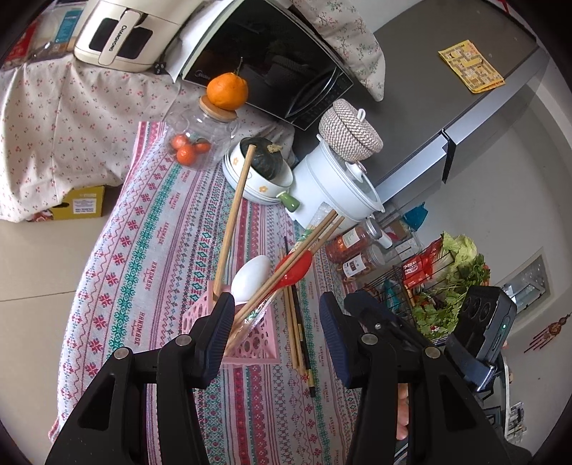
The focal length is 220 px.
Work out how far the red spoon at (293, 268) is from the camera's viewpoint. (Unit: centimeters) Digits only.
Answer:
20.9
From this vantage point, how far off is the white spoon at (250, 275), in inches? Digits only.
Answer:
8.1
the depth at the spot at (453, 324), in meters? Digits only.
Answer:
0.381
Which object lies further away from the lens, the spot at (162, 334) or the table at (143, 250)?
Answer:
table at (143, 250)
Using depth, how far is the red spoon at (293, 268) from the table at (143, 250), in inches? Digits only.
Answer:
8.0
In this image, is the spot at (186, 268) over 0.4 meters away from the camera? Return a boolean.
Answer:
False
